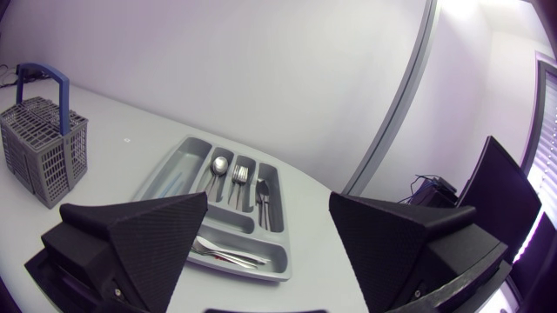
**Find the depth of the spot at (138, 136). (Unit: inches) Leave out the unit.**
19.7

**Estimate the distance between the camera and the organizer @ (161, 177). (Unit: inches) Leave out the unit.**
14.3

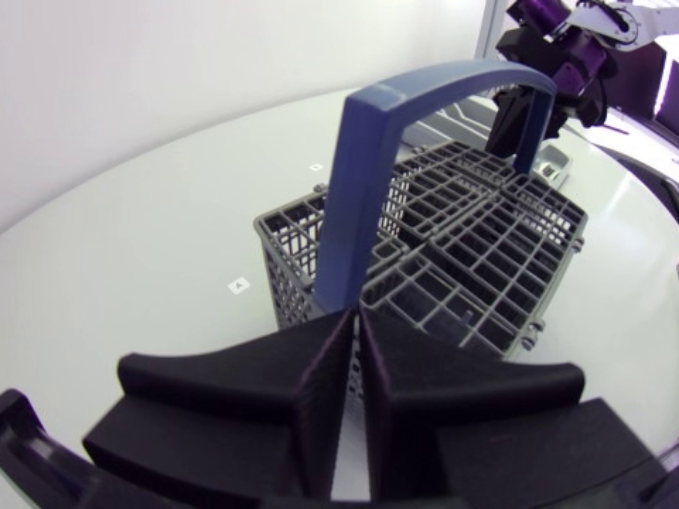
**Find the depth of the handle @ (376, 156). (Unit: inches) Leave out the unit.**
3.6

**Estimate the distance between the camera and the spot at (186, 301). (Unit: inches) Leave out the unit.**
10.8

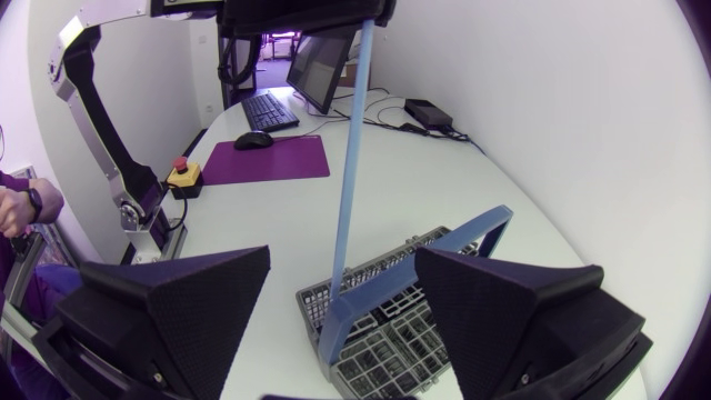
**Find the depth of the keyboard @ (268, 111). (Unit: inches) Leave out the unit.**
37.6

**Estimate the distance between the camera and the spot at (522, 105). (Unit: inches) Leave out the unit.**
23.5

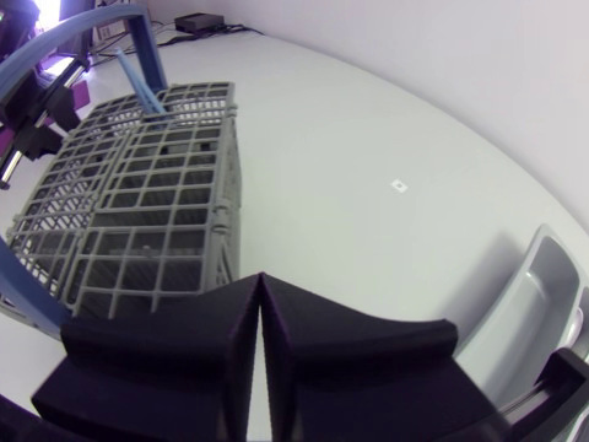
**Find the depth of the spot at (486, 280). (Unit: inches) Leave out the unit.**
9.4

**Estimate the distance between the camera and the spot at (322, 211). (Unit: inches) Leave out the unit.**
11.4

